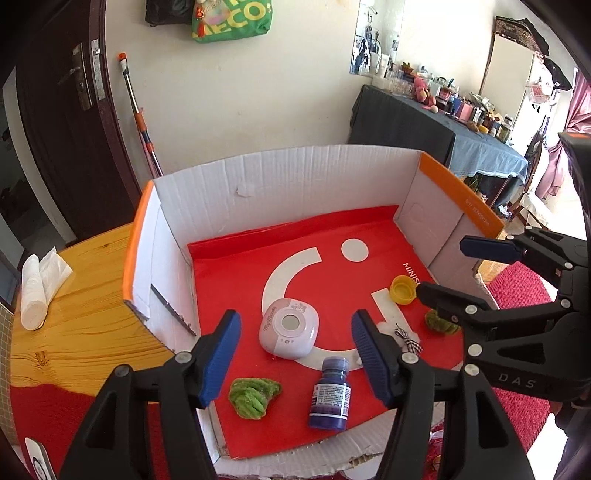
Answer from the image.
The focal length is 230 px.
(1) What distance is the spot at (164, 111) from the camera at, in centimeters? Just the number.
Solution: 74
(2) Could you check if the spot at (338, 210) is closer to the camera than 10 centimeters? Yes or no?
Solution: no
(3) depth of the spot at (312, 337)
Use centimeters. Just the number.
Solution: 17
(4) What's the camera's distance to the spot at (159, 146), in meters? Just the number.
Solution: 0.86
